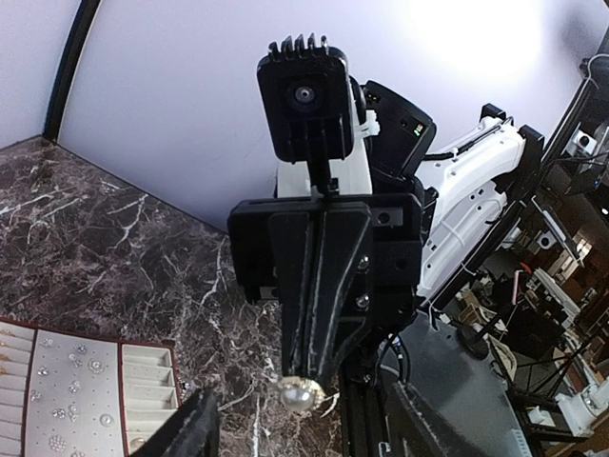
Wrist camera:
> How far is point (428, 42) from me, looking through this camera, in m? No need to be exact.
0.50 metres
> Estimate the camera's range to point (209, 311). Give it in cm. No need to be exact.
43 centimetres
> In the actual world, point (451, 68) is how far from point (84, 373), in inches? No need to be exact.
28 inches
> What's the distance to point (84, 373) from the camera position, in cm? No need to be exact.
24 centimetres
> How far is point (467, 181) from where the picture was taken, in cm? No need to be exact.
31 centimetres
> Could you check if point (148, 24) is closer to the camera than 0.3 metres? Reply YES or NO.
NO
